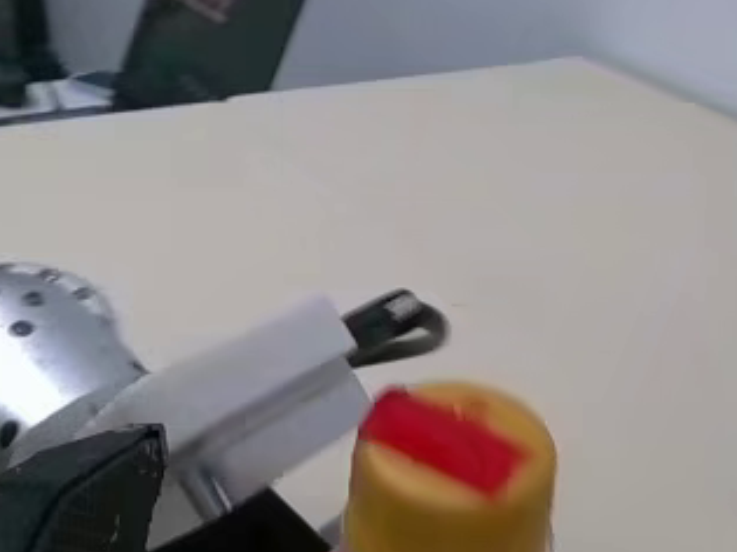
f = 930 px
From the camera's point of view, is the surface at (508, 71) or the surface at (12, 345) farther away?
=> The surface at (508, 71).
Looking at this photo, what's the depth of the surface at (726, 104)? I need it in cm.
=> 80.3 cm.
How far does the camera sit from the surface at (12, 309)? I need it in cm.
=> 24.1 cm.
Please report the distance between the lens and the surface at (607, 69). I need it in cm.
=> 89.5 cm.
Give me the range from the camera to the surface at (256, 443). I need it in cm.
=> 18.3 cm.
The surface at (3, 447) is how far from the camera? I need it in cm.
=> 21.8 cm.
